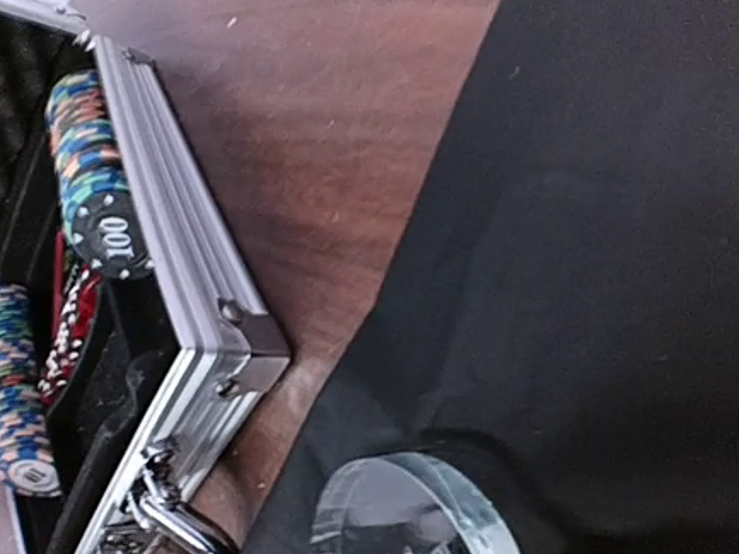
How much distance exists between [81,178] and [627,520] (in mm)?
202

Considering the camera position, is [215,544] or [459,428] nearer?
[459,428]

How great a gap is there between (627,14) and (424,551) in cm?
10.6

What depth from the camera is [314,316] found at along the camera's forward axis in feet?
0.502

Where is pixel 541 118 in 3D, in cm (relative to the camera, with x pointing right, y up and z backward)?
(3.2, 3.0, -10.4)

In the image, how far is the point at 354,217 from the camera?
14.8cm

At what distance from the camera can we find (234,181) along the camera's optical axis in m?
0.191

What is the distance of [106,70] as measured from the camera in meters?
0.224

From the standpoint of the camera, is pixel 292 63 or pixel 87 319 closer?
pixel 292 63

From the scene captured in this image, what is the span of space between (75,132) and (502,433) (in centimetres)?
20.3

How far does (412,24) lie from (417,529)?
12.2 cm

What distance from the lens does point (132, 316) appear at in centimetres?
20.1

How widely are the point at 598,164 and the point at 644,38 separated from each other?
0.025 m

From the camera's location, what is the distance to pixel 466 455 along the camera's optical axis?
0.345ft

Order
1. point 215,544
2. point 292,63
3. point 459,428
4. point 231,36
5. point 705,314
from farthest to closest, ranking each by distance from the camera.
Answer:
point 231,36 > point 292,63 > point 215,544 > point 459,428 > point 705,314

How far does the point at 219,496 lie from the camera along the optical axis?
0.568 feet

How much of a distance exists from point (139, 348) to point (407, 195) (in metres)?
0.114

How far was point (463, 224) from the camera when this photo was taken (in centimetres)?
11.4

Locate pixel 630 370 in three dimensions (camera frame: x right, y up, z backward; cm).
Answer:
(4.2, -1.5, -8.6)

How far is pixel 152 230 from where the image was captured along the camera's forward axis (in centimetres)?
15.9

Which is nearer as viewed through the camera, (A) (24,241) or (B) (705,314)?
(B) (705,314)

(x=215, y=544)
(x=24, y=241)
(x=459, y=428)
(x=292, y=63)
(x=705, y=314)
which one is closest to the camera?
(x=705, y=314)

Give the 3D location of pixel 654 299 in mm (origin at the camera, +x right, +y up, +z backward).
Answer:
(45, -3, -84)
